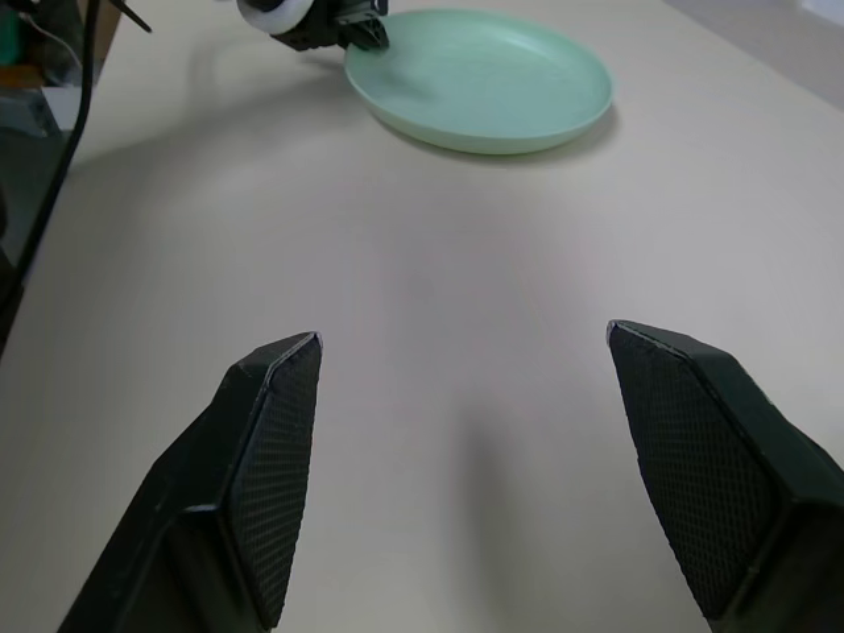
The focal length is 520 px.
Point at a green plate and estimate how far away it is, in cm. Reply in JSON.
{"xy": [479, 82], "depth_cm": 40.4}
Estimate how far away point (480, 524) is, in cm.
17.7
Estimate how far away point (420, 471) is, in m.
0.190
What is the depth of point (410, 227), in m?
0.289
